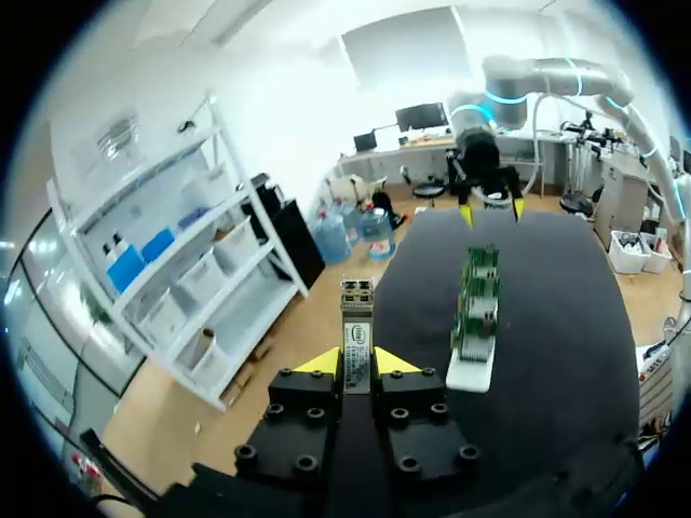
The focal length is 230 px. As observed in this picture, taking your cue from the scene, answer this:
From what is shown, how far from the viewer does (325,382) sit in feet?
0.258

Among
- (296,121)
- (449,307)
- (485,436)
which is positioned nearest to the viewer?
(485,436)

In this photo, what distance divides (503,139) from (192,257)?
338.5cm

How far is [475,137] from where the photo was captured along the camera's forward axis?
320 millimetres

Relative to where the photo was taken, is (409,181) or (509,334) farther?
(409,181)

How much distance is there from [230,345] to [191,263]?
0.664 meters

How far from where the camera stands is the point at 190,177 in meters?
1.291

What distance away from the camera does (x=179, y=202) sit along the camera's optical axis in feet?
4.095

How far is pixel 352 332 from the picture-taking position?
9.8 cm

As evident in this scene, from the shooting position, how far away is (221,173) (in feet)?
3.823

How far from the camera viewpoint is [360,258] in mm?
2096

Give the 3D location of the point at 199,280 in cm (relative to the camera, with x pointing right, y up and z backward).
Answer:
(-89.9, -9.3, -107.4)

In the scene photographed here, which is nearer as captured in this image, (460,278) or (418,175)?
(460,278)

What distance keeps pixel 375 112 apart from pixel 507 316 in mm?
3224

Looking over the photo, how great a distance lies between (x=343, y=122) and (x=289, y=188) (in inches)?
57.55

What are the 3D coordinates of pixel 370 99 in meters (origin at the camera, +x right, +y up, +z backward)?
(0.204, 2.302, -2.579)

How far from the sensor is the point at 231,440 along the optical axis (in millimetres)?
907

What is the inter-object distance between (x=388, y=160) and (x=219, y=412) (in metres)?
3.536

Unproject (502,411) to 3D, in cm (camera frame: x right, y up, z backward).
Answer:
(23.7, -23.9, -25.2)

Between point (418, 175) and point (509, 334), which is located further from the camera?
point (418, 175)

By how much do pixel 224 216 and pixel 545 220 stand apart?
6.590ft

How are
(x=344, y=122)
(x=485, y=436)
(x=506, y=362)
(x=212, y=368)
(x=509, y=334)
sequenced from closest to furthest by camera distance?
(x=485, y=436), (x=506, y=362), (x=509, y=334), (x=212, y=368), (x=344, y=122)

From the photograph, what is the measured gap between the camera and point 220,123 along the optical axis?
106.3cm
